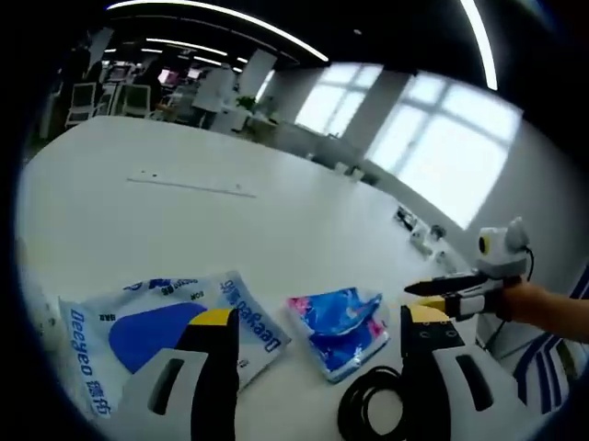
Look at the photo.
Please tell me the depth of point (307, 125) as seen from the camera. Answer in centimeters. 361
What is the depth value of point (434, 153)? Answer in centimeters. 190
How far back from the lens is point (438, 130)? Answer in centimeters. 184
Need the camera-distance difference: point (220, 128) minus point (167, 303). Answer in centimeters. 232
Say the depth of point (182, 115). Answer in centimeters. 185
